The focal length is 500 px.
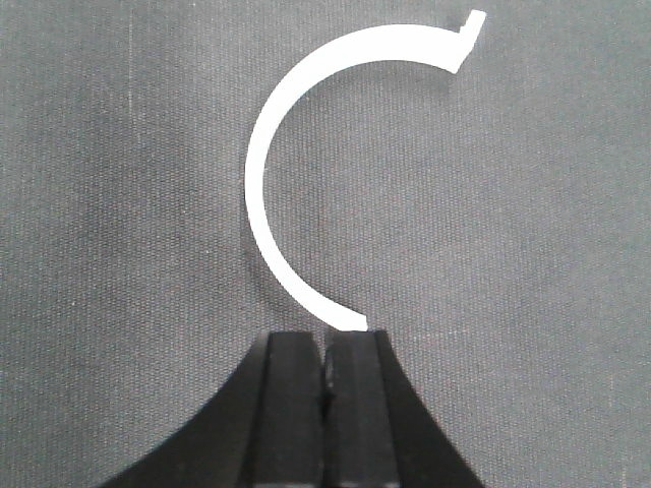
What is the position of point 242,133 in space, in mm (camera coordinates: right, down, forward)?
(-38, -48, 271)

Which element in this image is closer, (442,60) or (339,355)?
(339,355)

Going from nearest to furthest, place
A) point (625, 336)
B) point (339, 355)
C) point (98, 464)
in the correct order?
1. point (339, 355)
2. point (98, 464)
3. point (625, 336)

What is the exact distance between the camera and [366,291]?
0.27 m

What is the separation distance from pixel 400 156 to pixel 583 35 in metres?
0.13

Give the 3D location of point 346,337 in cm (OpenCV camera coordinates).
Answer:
(0.6, 2.3, 10.0)

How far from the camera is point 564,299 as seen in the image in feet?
0.90

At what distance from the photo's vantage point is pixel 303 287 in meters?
0.26

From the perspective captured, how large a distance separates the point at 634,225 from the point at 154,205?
26.1 cm

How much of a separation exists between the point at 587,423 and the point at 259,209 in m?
0.21

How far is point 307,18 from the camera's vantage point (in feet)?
0.92

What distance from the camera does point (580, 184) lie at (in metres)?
0.28

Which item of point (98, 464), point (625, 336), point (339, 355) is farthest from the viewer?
point (625, 336)

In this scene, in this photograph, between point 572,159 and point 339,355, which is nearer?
point 339,355

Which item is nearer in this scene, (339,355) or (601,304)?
(339,355)

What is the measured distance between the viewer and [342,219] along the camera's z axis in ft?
0.89

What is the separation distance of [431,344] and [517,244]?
0.235ft

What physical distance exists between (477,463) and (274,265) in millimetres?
146

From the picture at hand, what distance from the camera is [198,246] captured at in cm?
26.2

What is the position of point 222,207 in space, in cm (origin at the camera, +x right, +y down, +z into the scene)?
(-4.9, -0.8, 26.6)

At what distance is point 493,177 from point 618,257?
81 mm

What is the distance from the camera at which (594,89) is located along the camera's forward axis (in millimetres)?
286

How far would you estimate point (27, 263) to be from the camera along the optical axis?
0.26m
